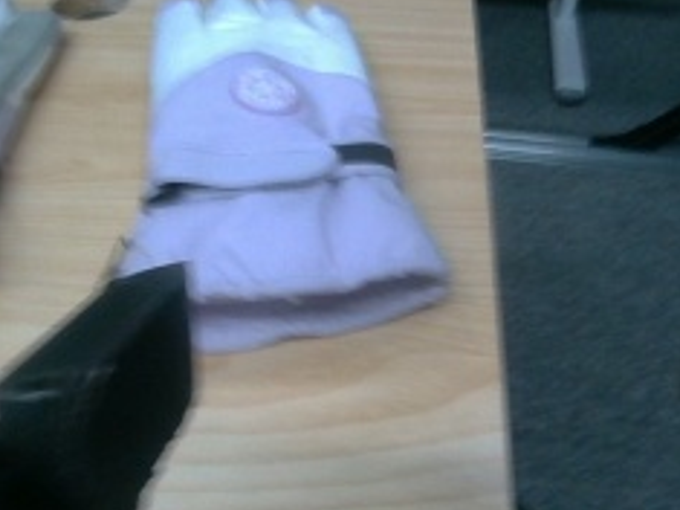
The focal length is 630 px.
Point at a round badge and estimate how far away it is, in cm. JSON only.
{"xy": [264, 91], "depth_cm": 27.1}
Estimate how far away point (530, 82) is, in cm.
148.9
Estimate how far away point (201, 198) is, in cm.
23.4
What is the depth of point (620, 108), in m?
1.435
